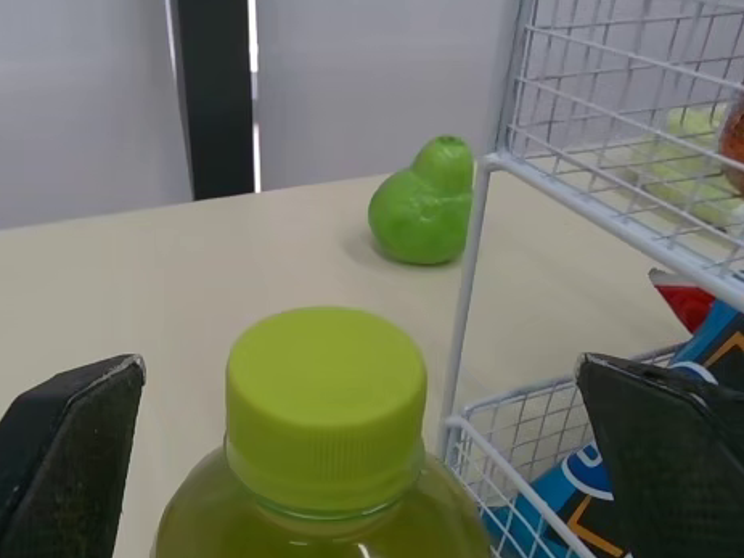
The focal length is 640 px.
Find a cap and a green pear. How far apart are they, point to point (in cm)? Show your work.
Cap: pixel (327, 381), depth ≈ 8.2 cm
Green pear: pixel (420, 209), depth ≈ 42.3 cm
Offset across the image ≈ 10.5 cm
Depth offset = 42.3 - 8.2 = 34.1 cm
Straight-line distance = √(offset across the image² + depth offset²) = √(10.5² + 34.1²) = 35.7 cm
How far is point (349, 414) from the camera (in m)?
0.078
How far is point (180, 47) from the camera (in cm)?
59.6
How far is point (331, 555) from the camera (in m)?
0.091
